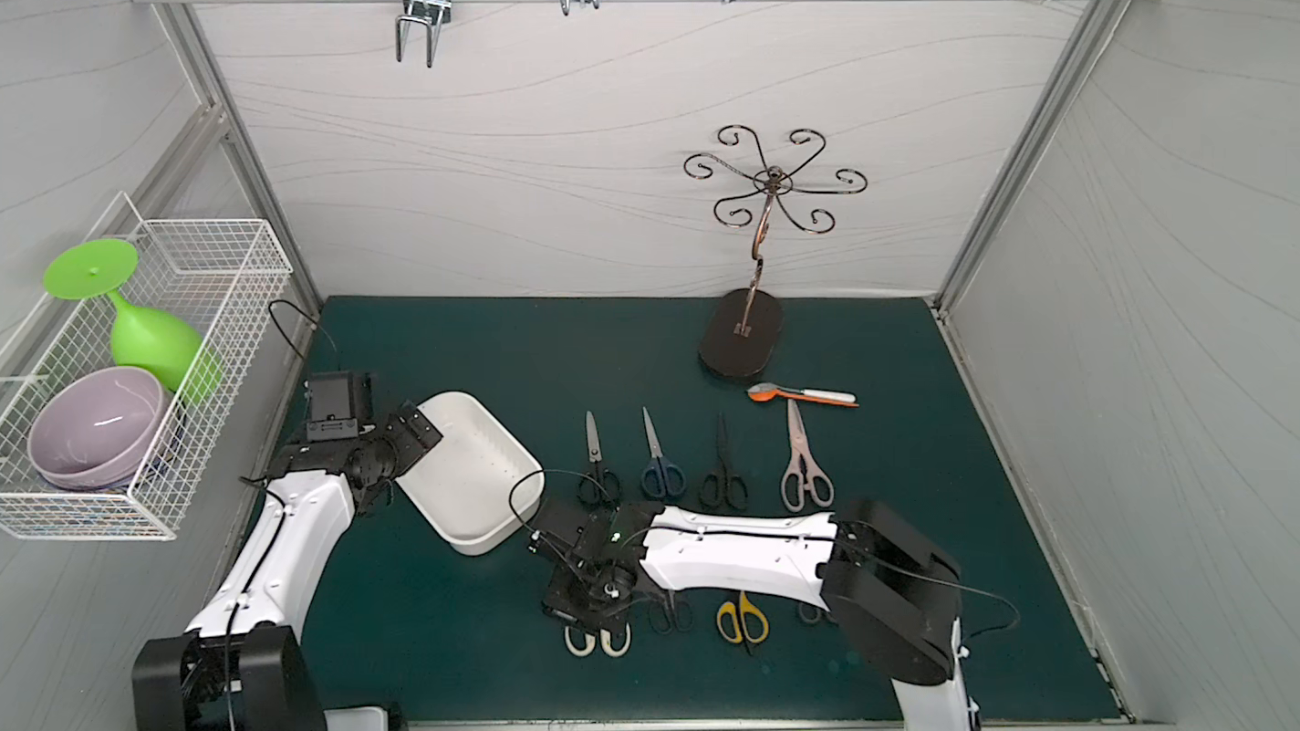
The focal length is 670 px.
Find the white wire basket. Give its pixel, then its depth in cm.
(144, 356), 64.7 cm
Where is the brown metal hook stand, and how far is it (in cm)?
(731, 346), 117.0 cm
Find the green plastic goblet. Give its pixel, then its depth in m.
(170, 353), 0.638 m
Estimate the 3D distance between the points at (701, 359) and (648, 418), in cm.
14.8
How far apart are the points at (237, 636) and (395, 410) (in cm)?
40.3
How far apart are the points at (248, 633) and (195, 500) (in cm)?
25.8
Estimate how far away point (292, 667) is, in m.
0.425
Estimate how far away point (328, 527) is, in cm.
56.4
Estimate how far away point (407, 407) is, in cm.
82.2
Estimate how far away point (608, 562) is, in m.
0.628
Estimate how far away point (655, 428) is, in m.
1.063
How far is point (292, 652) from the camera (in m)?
0.427
